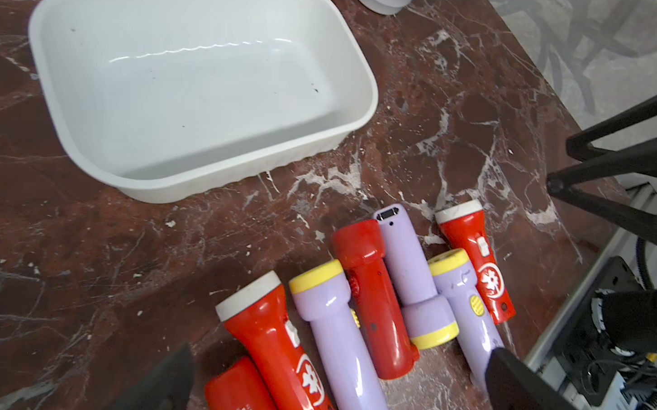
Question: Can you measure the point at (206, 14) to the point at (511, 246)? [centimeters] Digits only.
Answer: 42

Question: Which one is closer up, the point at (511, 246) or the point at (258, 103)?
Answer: point at (258, 103)

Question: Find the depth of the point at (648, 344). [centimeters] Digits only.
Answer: 32

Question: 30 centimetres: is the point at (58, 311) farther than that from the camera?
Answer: No.

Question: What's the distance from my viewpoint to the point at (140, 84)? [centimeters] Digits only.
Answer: 28

